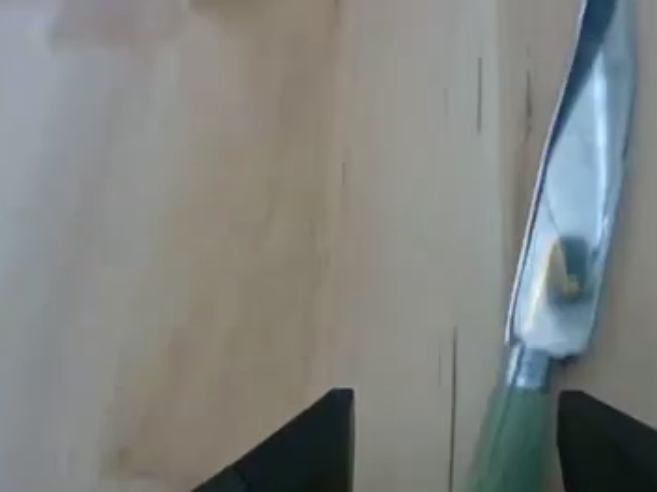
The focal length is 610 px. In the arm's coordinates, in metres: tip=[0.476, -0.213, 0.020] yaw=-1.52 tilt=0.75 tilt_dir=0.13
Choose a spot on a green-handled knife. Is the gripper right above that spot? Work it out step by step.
Green-handled knife: at (581, 166)
Where the gripper would land: (458, 436)
Gap right in the image: about 0.031 m
Gap up in the image: about 0.062 m
Image right, in the arm's axes = (cos(yaw), sin(yaw)) = (cos(-1.52), sin(-1.52)) = (0.051, -0.999)
Image up, in the arm's axes = (-sin(yaw), cos(yaw)) = (0.999, 0.051)
Move = gap right * image right + gap up * image up = 0.031 * (0.051, -0.999) + 0.062 * (0.999, 0.051) = (0.064, -0.028) m
Target = tip + move = (0.476, -0.213) + (0.064, -0.028) = (0.540, -0.241) m
Length of the move = sqrt(0.064^2 + (-0.028)^2) = 0.070 m
Lined up (within 0.02 m)? 0.070 >= 0.02, so no
